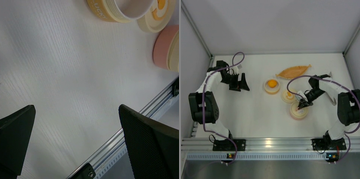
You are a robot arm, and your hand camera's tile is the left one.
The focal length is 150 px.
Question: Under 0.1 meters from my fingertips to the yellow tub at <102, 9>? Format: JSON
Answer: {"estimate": false}

